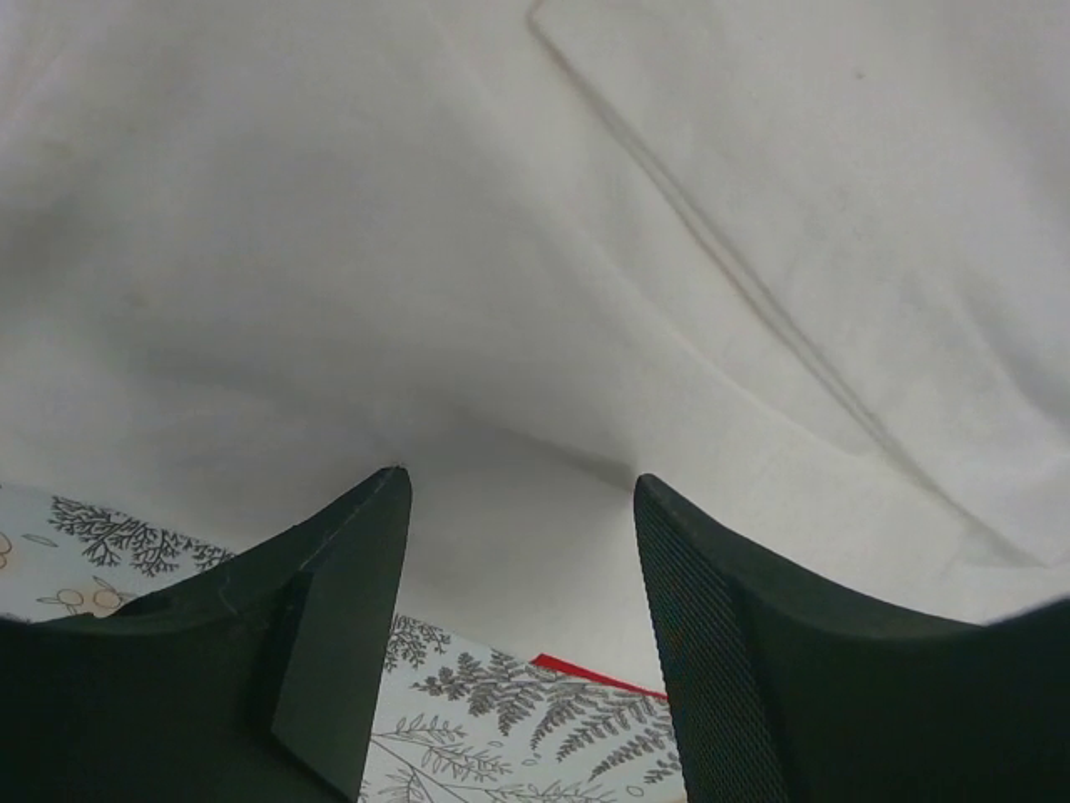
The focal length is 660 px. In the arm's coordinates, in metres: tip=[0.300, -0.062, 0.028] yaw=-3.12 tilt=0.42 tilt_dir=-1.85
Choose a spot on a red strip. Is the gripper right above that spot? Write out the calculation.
Red strip: at (544, 661)
Spot straight below the gripper: (509, 458)
Error right in the image ≈ 0.010 m
Error up in the image ≈ -0.075 m
Image right, in the arm's axes = (cos(yaw), sin(yaw)) = (cos(-3.12), sin(-3.12)) = (-1.000, -0.022)
Image up, in the arm's axes = (-sin(yaw), cos(yaw)) = (0.022, -1.000)
Move = error right × image right + error up × image up = 0.010 × (-1.000, -0.022) + (-0.075) × (0.022, -1.000) = (-0.012, 0.075) m
Goal = tip + move = (0.300, -0.062) + (-0.012, 0.075) = (0.288, 0.013) m
Distance to move = √((-0.012)² + 0.075²) = 0.076 m
Lined up (within 0.02 m)? 0.076 ≥ 0.02, so no
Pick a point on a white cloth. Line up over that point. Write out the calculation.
White cloth: at (325, 241)
Spot straight below the gripper: (509, 458)
Error right in the image ≈ -0.037 m
Error up in the image ≈ 0.054 m
Image right, in the arm's axes = (cos(yaw), sin(yaw)) = (cos(-3.12), sin(-3.12)) = (-1.000, -0.022)
Image up, in the arm's axes = (-sin(yaw), cos(yaw)) = (0.022, -1.000)
Move = error right × image right + error up × image up = -0.037 × (-1.000, -0.022) + 0.054 × (0.022, -1.000) = (0.038, -0.053) m
Goal = tip + move = (0.300, -0.062) + (0.038, -0.053) = (0.338, -0.115) m
Distance to move = √(0.038² + (-0.053)²) = 0.065 m
Lined up before moving (within 0.02 m)? 0.065 ≥ 0.02, so no
